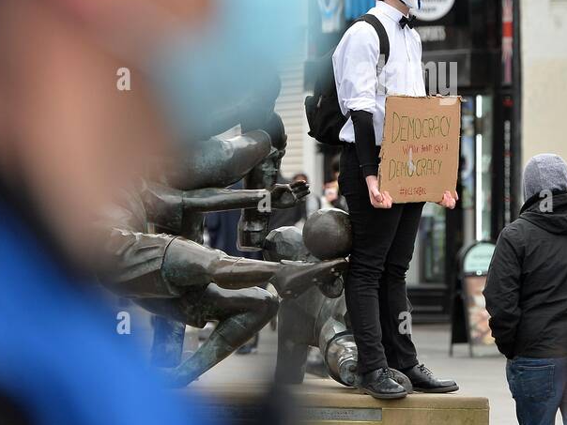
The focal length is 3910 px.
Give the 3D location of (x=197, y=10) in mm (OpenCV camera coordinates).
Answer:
(-64, -151, 2930)

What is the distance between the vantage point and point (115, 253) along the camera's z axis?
3.63 metres

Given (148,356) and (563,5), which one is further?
(563,5)

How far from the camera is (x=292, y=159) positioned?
4727cm

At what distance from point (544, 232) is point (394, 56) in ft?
11.0

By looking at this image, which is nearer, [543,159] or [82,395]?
[82,395]

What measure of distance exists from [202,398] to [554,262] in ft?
43.8

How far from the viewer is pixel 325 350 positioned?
13798 millimetres

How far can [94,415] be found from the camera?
2.90 meters

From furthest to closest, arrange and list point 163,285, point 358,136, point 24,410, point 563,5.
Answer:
point 563,5 > point 358,136 > point 163,285 > point 24,410

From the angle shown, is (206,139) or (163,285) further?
(163,285)

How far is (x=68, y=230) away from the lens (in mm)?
2873

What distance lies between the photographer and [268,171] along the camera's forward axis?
1273 cm

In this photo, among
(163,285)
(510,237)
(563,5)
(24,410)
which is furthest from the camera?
(563,5)

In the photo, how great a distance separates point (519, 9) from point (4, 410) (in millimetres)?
40882

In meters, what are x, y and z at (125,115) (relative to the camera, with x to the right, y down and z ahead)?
(-0.12, -0.07, 2.93)

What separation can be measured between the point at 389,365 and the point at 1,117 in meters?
11.3

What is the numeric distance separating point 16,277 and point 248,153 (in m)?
2.36

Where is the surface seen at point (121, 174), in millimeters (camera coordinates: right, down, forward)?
(-124, -29, 3004)

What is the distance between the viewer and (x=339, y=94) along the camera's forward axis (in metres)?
13.2

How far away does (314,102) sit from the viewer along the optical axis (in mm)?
9608

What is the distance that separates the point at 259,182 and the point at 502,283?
3607mm

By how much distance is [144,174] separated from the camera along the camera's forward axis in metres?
3.15
